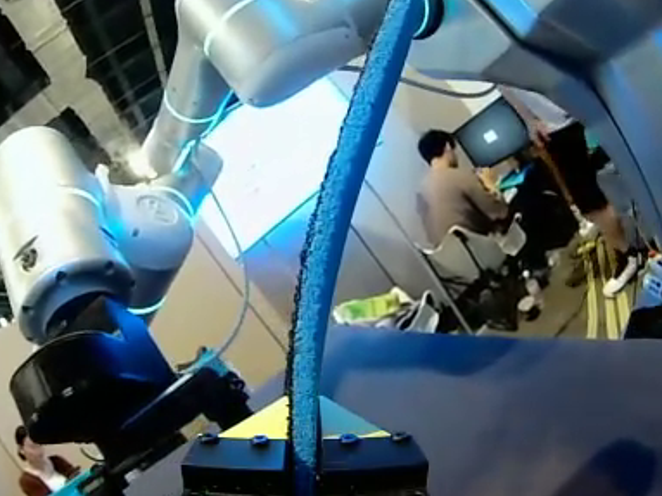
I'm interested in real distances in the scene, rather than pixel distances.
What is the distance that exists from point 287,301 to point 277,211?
0.613 meters

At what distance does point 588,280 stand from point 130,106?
564.5 centimetres

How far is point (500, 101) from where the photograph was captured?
2.010m

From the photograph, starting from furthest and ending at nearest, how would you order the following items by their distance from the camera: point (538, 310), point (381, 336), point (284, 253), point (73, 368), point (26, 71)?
point (26, 71) > point (284, 253) > point (538, 310) > point (381, 336) > point (73, 368)

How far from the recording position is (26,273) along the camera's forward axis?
0.168 m

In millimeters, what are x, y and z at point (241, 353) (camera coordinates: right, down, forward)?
(-571, 676, 2224)

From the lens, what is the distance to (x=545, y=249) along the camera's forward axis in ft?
6.715

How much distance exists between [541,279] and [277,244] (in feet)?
5.188

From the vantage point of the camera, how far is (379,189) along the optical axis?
209.8 centimetres

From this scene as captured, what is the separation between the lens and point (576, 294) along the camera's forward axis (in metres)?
1.563

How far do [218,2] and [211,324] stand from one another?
2.156 meters

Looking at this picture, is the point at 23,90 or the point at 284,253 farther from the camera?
the point at 23,90

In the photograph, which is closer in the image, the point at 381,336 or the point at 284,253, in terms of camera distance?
the point at 381,336

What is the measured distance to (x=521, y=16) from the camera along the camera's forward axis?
1.002ft

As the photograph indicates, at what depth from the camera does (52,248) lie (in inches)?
7.10

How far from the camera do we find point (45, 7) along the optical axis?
7.763ft

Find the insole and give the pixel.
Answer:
(336, 268)

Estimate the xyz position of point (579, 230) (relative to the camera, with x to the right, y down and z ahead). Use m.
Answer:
(1.683, -0.129, 2.052)
